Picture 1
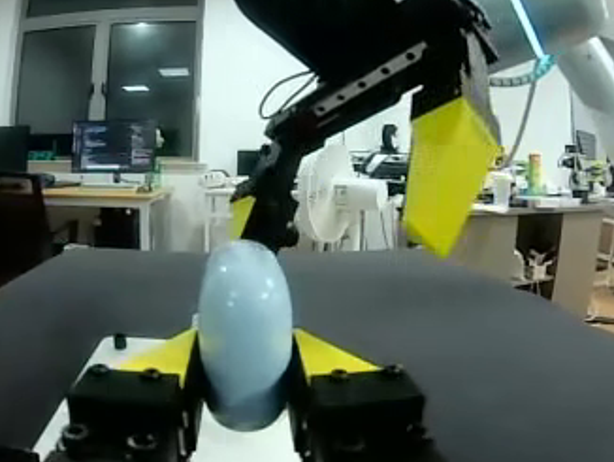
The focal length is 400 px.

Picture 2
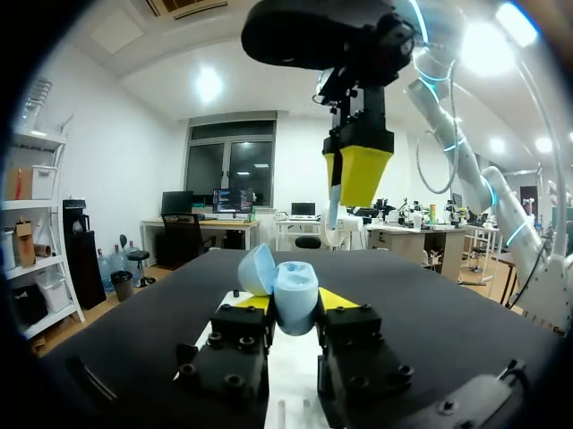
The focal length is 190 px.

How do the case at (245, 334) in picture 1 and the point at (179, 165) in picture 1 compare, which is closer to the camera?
The case at (245, 334) in picture 1.
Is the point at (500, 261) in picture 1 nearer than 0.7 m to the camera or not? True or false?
False.
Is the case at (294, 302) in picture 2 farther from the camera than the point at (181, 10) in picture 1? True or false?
False.
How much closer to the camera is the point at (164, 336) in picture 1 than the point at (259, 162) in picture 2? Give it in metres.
2.43 m.
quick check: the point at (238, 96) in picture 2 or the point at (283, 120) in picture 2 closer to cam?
The point at (238, 96) in picture 2.
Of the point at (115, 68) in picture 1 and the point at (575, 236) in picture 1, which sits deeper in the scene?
The point at (115, 68) in picture 1.
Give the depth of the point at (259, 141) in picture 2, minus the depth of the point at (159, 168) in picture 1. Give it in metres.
0.36 m.
